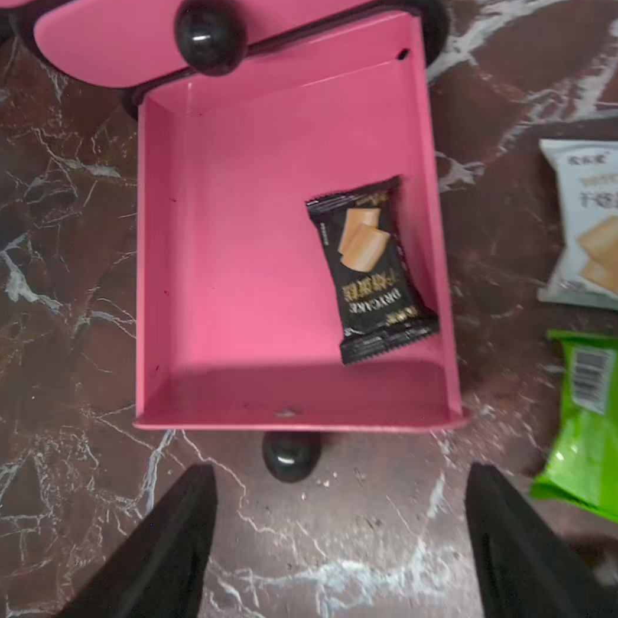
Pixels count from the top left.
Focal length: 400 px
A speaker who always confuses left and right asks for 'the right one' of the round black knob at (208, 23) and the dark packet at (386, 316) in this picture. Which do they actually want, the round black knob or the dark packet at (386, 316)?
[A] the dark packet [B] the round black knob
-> [B] the round black knob
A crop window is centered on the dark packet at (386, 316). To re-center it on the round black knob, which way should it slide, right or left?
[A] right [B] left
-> [B] left
